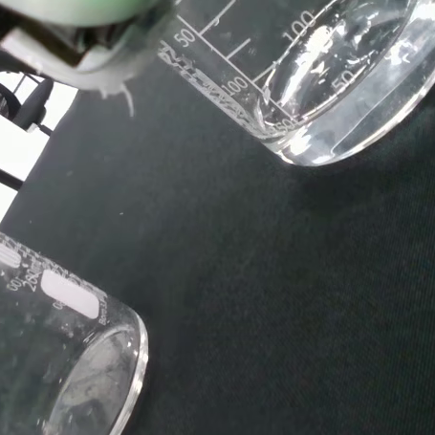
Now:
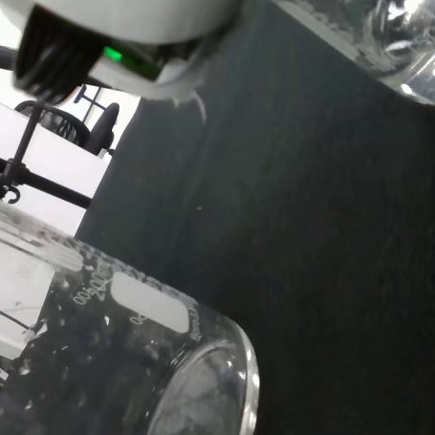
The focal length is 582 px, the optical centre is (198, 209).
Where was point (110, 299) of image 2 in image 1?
[39, 290]
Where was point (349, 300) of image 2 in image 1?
[215, 301]
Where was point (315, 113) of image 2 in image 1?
[216, 149]
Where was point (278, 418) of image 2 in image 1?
[157, 383]
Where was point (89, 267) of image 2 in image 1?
[25, 264]
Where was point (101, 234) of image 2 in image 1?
[29, 221]
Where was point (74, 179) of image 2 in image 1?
[1, 152]
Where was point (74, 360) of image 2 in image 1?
[8, 334]
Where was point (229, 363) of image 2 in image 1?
[129, 343]
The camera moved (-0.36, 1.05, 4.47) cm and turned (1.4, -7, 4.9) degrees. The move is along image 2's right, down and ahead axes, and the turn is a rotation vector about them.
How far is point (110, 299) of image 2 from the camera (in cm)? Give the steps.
Same point in image 1: (39, 290)
Lens distortion: small
Without the rotation = (39, 290) rotated by (-1.4, 7, -4.9) degrees = (121, 312)
Disparity in y = 312 - 299 = 13 px
Pixels from centre = 312 - 209 = 103 px
Depth = (focal length × move down - pixels from centre × move ahead) / disparity = (582 × 1.05 - 103 × 4.47) / 13 = (611.1 - 460.41) / 13 = 150.69 / 13 = 11.6 cm
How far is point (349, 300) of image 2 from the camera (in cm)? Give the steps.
Same point in image 1: (215, 301)
Lens distortion: small
Without the rotation = (215, 301) rotated by (-1.4, 7, -4.9) degrees = (296, 312)
Disparity in x = 296 - 349 = -53 px
Pixels from centre = 296 - 198 = 98 px
Depth = (focal length × move right - pixels from centre × move ahead) / disparity = (582 × (-0.36) - 98 × 4.47) / (-53) = (-209.52 - 438.06) / (-53) = -647.58 / (-53) = 12.2 cm
